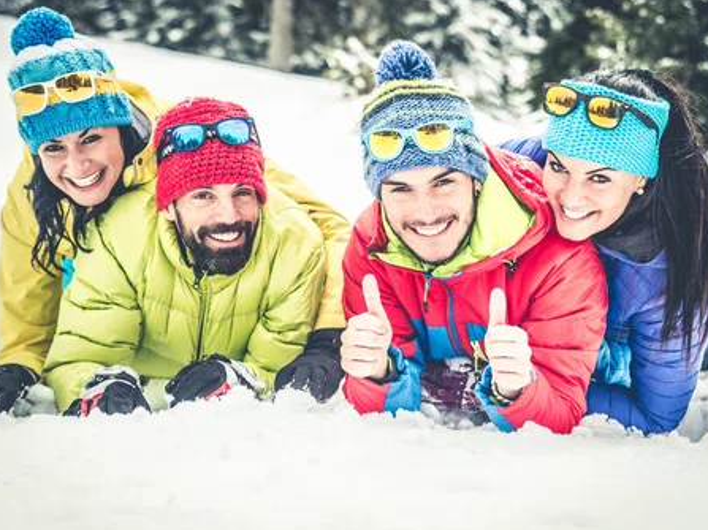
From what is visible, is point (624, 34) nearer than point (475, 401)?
No

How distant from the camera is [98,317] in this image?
9.46 feet

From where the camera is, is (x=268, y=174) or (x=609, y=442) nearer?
(x=609, y=442)

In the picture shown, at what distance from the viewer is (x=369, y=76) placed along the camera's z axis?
32.6 ft

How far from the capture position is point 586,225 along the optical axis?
2.50m

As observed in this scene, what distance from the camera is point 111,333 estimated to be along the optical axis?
291 cm

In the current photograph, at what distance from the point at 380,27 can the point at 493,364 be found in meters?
11.2

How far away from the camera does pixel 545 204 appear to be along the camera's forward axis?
255 centimetres

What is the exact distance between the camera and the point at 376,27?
41.5ft

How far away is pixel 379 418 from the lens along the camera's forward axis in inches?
92.8

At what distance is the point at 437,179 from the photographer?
8.14 ft

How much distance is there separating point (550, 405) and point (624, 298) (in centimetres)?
60

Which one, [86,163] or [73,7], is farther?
[73,7]

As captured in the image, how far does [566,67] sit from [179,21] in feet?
34.4

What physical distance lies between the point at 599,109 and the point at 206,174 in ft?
4.80

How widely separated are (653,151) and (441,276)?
866mm

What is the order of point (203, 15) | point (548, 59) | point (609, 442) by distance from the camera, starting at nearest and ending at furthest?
point (609, 442)
point (548, 59)
point (203, 15)

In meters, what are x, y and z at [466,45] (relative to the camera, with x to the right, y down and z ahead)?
(1.95, -3.82, 12.51)

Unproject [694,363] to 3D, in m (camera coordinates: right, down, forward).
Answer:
(1.28, 0.37, 2.71)

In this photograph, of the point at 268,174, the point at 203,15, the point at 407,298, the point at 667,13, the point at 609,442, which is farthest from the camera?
the point at 203,15

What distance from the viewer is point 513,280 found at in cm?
261

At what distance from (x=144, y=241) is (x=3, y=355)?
3.15ft

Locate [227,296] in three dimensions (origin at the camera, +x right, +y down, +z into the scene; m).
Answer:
(-0.52, 0.13, 2.99)
